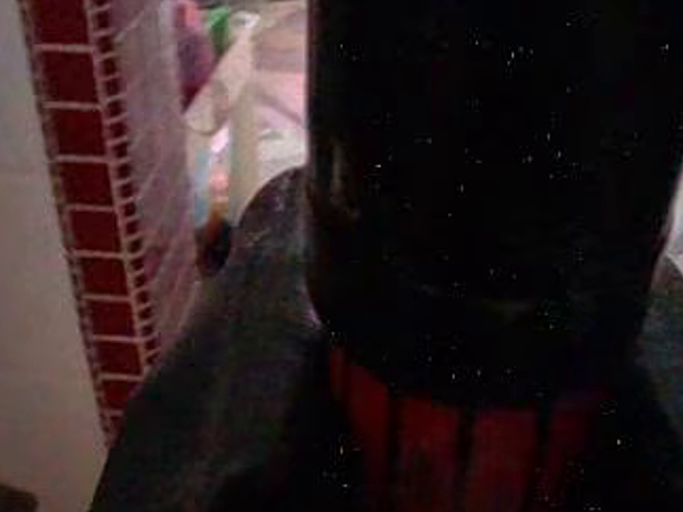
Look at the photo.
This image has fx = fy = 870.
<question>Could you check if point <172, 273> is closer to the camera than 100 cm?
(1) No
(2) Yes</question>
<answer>2</answer>
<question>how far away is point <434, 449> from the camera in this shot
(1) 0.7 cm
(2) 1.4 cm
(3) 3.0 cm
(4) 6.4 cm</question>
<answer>4</answer>
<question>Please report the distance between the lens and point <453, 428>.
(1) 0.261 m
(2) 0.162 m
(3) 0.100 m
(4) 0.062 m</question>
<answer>4</answer>
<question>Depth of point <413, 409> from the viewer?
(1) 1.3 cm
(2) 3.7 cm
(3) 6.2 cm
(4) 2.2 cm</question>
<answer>3</answer>
